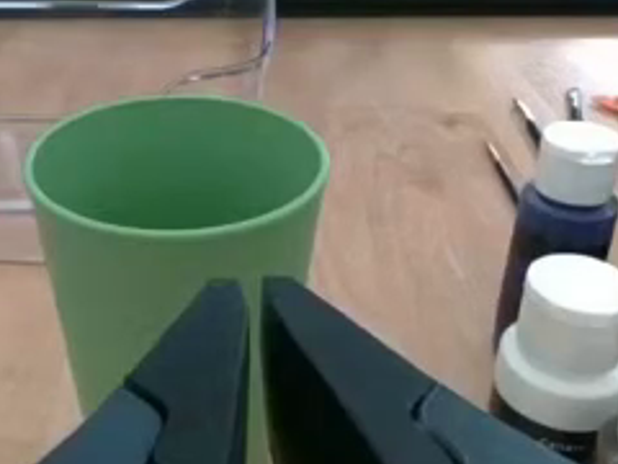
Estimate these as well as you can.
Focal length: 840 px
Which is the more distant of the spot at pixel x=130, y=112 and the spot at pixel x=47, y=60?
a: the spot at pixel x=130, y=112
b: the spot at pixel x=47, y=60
b
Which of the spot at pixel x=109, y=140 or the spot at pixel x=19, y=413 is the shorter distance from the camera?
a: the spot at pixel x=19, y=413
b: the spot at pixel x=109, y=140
b
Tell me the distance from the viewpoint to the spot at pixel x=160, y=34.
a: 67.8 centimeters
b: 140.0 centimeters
a
